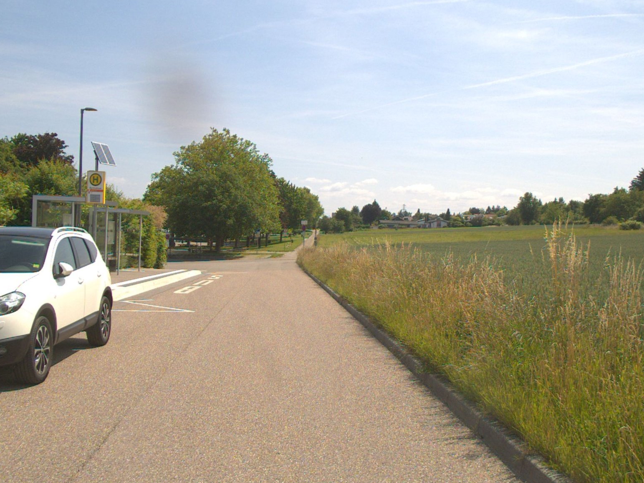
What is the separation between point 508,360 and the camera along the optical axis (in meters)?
5.59

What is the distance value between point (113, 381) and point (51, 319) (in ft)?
3.29

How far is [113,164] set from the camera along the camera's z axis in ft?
61.2

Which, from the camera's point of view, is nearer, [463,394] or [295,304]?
[463,394]

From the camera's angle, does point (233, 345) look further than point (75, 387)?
Yes

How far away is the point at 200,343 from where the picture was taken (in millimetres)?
10175

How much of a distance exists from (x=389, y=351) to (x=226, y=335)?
9.74 ft

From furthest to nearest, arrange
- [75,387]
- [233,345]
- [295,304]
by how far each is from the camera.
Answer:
[295,304] > [233,345] > [75,387]

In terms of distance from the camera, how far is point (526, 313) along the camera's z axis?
6.75 meters

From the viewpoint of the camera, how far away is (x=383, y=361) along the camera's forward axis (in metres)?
8.80

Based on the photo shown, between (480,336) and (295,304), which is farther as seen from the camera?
(295,304)

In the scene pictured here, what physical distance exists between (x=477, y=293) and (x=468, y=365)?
133cm

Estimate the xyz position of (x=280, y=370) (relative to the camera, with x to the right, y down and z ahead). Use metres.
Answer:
(-0.51, 1.49, 8.19)

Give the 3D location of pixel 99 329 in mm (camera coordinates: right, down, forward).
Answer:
(-3194, 1198, 9576)

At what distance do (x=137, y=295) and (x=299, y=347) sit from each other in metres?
11.1

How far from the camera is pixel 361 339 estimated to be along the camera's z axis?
10938 millimetres

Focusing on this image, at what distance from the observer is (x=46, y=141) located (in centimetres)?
7297

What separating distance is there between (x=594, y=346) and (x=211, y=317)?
9.75 metres

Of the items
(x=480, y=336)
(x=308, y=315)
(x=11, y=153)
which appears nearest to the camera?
(x=480, y=336)

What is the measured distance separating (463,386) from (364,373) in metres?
1.76

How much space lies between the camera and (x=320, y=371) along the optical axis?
318 inches

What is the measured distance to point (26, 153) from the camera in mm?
75123

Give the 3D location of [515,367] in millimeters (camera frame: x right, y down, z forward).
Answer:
(1584, 986, 5580)
